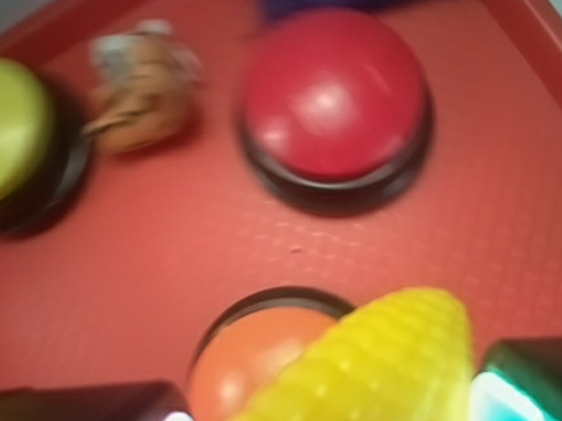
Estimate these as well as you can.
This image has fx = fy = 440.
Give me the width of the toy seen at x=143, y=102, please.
~3.8 centimetres
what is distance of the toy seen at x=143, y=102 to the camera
~18.2 centimetres
